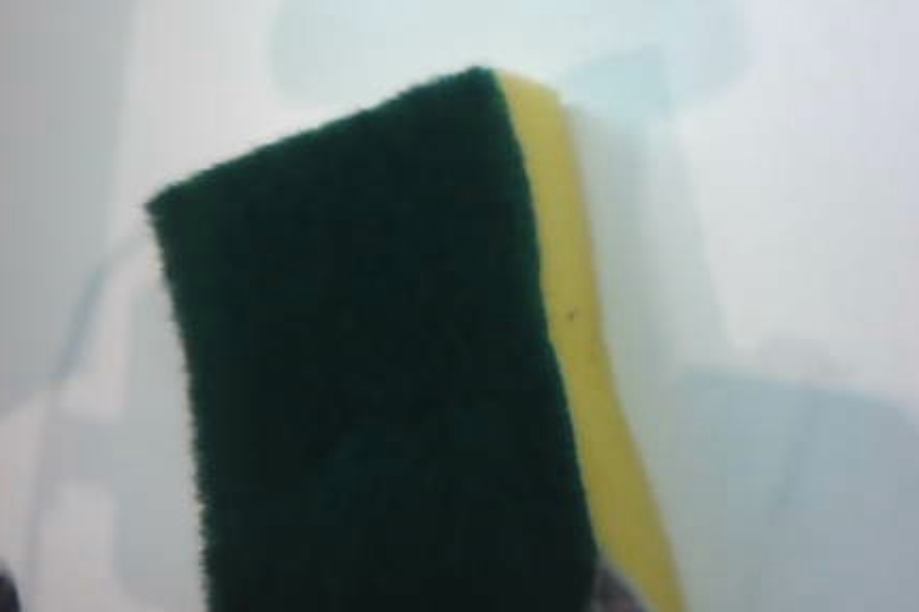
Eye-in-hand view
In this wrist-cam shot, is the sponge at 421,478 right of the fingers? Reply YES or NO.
YES
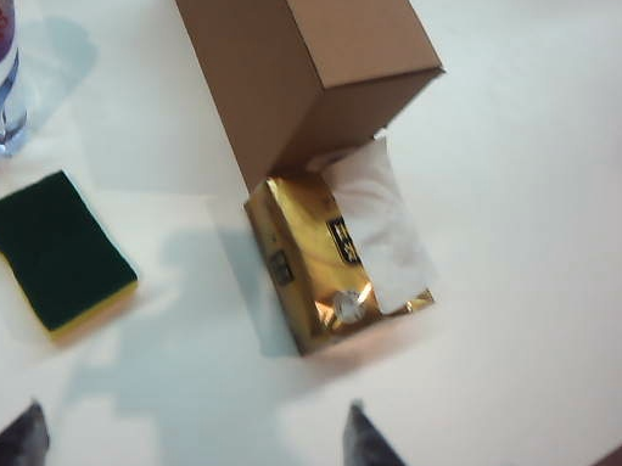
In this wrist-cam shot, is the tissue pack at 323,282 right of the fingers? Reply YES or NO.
YES
